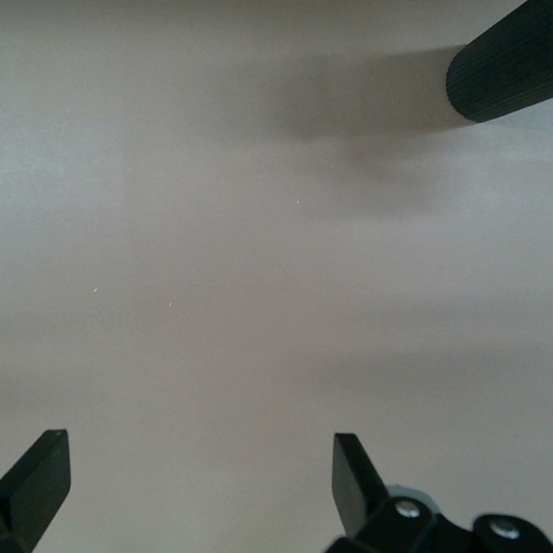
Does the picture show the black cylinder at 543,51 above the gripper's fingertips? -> Yes.
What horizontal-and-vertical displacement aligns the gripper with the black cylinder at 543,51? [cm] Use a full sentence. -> Relative to where the gripper currently aims, the black cylinder at 543,51 lies 27.9cm to the right and 23.1cm up.
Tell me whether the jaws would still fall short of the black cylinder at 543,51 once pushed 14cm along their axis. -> Yes.
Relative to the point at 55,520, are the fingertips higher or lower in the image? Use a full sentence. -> The fingertips are higher in the image.
